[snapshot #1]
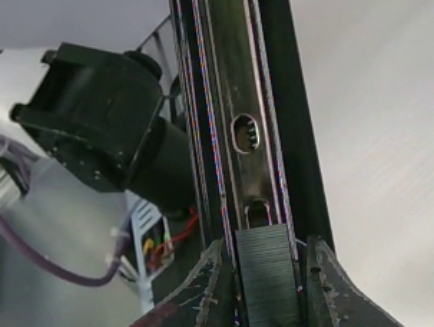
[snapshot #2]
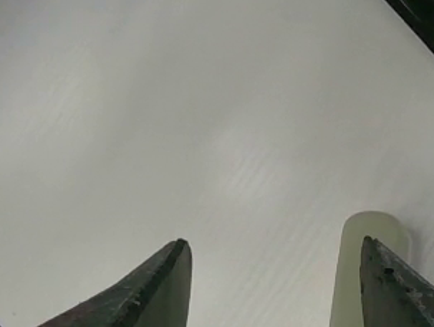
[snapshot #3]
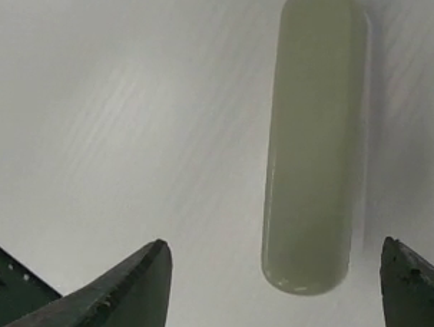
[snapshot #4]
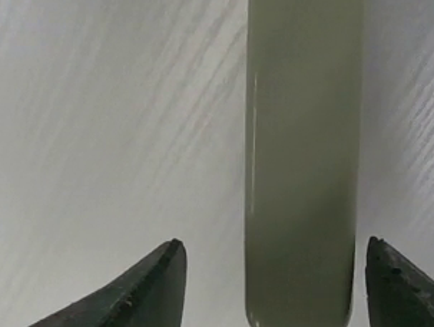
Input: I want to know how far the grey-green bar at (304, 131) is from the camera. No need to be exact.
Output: approx. 0.13 metres
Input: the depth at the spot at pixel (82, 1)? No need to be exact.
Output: approx. 0.18 metres
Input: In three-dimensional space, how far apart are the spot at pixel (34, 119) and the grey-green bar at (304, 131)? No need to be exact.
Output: approx. 0.10 metres
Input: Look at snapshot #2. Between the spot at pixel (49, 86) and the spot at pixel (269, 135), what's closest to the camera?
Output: the spot at pixel (269, 135)
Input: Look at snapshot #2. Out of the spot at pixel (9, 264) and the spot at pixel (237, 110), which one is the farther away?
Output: the spot at pixel (9, 264)
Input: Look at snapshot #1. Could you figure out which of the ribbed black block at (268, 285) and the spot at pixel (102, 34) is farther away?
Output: the spot at pixel (102, 34)
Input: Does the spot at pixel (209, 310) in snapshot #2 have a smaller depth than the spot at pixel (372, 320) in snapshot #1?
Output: no
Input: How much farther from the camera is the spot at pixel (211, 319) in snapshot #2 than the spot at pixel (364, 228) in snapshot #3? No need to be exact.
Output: 0.08 metres
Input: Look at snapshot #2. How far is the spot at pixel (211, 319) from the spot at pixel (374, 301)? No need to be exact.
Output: approx. 0.20 metres
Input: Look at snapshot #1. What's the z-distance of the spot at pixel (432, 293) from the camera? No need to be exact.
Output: approx. 0.28 metres
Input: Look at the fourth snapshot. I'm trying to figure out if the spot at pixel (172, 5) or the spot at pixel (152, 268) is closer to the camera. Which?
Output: the spot at pixel (152, 268)
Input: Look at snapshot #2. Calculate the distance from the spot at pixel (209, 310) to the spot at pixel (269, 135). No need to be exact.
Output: approx. 0.10 metres
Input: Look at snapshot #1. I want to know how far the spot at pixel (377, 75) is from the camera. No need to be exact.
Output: approx. 0.39 metres
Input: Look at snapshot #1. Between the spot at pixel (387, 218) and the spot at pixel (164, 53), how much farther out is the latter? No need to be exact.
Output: approx. 0.34 metres
